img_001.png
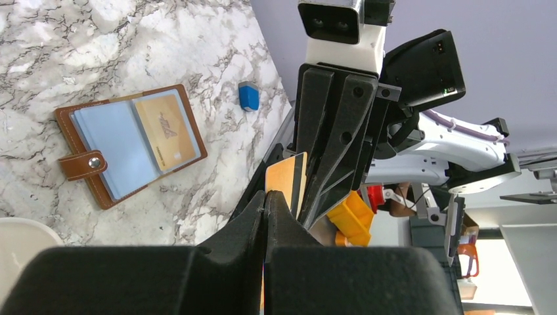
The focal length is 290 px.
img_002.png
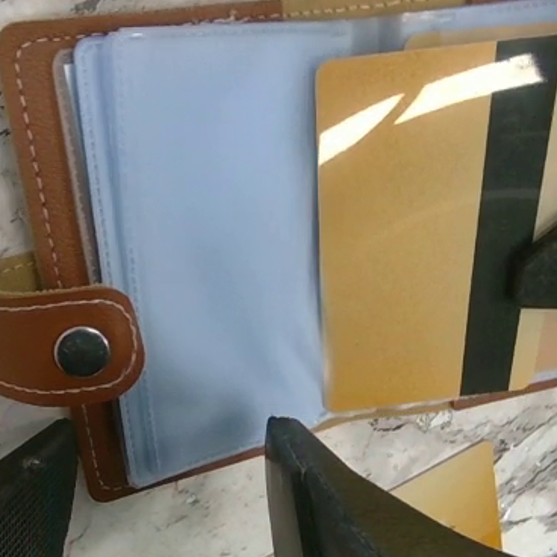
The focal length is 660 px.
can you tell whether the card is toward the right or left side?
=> Right
